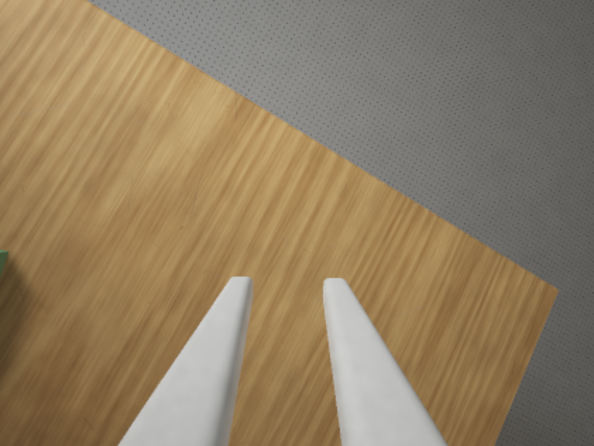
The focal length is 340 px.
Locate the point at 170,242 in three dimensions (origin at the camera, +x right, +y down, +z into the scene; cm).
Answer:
(-9.2, 1.4, 24.9)

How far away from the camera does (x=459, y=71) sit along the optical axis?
43.44 inches

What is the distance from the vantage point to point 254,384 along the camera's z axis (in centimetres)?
26.1

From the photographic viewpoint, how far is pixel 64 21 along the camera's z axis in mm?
235

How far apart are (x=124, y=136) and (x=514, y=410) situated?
1394 mm

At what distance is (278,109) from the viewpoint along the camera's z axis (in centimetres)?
96.7

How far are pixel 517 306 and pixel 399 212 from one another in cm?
14.5

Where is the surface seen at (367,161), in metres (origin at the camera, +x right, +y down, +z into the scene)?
(0.210, -0.182, 1.027)

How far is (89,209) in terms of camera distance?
0.777 feet

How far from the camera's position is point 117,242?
24.1 centimetres

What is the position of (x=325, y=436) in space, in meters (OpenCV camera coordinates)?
(0.022, 0.170, 0.274)

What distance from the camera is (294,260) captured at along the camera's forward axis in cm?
27.0

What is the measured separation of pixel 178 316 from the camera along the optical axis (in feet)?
0.818

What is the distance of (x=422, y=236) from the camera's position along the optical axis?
296 mm

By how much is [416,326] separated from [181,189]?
22.2cm
